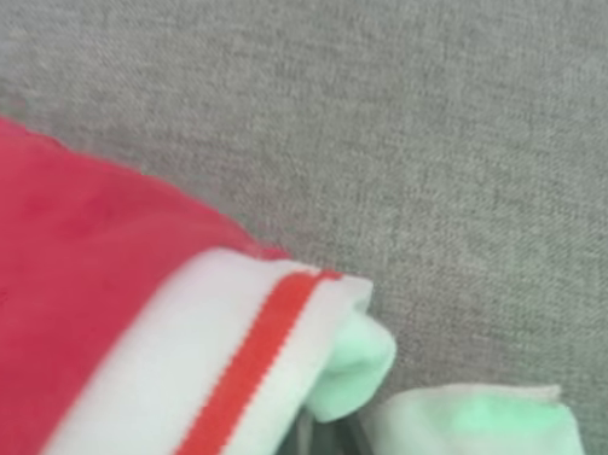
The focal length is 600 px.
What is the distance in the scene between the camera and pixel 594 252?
12.4 centimetres

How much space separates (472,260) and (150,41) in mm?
79

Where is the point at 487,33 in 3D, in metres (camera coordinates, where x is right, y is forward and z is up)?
(0.041, 0.141, 0.043)

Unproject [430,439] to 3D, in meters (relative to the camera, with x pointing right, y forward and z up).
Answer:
(0.019, 0.087, -0.032)

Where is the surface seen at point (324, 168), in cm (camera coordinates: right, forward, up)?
(0.4, 12.2, 1.2)

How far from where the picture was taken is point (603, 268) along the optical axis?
4.86 inches

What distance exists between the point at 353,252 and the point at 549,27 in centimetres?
7.5

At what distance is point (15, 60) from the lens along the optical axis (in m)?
0.121

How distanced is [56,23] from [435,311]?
3.77 inches

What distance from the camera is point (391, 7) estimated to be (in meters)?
0.140

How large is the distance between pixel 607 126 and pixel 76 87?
113 millimetres

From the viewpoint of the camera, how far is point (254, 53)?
0.130 m

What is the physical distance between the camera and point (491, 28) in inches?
5.58

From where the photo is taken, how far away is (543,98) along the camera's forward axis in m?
0.136

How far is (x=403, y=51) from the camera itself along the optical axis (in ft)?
0.446

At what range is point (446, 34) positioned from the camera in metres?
0.139

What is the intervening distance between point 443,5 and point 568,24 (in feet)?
0.100
